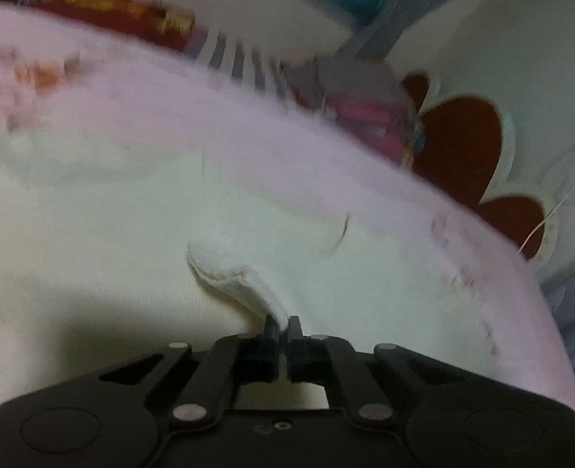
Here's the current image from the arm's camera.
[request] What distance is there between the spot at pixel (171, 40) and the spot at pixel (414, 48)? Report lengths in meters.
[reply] 1.546 m
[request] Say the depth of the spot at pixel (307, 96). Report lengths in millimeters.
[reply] 1366 mm
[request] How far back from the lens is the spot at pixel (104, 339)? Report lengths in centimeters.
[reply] 11.9 cm
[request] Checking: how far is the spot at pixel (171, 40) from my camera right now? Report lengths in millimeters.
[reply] 839 mm
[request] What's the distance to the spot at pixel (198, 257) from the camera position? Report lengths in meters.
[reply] 0.176 m
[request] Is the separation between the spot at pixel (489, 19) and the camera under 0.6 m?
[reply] No
